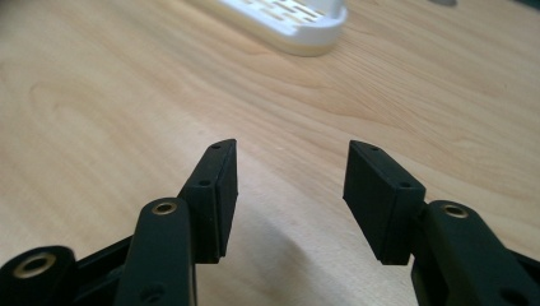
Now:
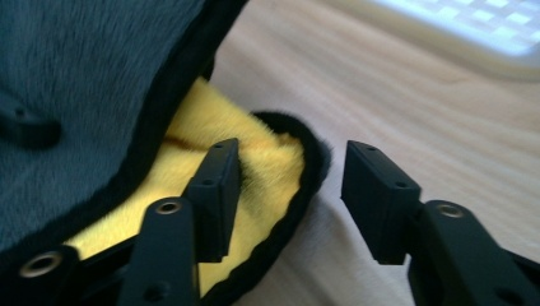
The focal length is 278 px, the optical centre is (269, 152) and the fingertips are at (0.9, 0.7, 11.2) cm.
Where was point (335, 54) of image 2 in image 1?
[170, 30]
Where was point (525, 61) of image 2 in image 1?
[296, 41]
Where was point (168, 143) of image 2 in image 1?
out of view
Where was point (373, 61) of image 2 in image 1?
[200, 37]
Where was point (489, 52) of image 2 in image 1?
[277, 34]
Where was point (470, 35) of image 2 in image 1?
[266, 22]
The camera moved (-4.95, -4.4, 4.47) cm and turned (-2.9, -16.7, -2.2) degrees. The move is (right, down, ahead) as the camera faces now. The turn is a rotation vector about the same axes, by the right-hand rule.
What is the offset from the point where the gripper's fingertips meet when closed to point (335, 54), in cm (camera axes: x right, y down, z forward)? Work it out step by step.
Same point in image 1: (170, 30)
Lens distortion: small
With the camera's turn undone = (170, 30) rotated by (2.9, 16.7, 2.2) degrees = (258, 18)
Disparity in x = 258 - 335 = -77 px
Pixels from centre = 258 - 269 = -11 px
Depth = (focal length * move right - pixels from centre * move ahead) / disparity = (278 * (-4.95) - (-11) * 4.47) / (-77) = (-1376.1 - (-49.17)) / (-77) = -1326.93 / (-77) = 17.2 cm
Right of the camera = (x - centre x) * depth / focal length = (335 - 269) * 17.2 / 278 = 4.1 cm
Down from the camera = (y - centre y) * depth / focal length = (54 - 152) * 17.2 / 278 = -6.1 cm
Offset = (right, down, depth) - fingertips = (4.1, -6.1, 17.2) - (0.9, 0.7, 11.2) = (3.2, -6.8, 6.0) cm
Between the fingers? no
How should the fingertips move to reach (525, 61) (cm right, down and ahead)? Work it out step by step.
Same point in image 1: (296, 41)
Lens distortion: small
With the camera's turn undone = (296, 41) rotated by (2.9, 16.7, 2.2) degrees = (390, 18)
Disparity in x = 390 - 525 = -135 px
Pixels from centre = 390 - 269 = 121 px
Depth = (focal length * move right - pixels from centre * move ahead) / disparity = (278 * (-4.95) - 121 * 4.47) / (-135) = (-1376.1 - 540.87) / (-135) = -1916.97 / (-135) = 14.2 cm
Right of the camera = (x - centre x) * depth / focal length = (525 - 269) * 14.2 / 278 = 13.1 cm
Down from the camera = (y - centre y) * depth / focal length = (61 - 152) * 14.2 / 278 = -4.6 cm
Offset = (right, down, depth) - fingertips = (13.1, -4.6, 14.2) - (0.9, 0.7, 11.2) = (12.2, -5.3, 3.0) cm
Between the fingers? no
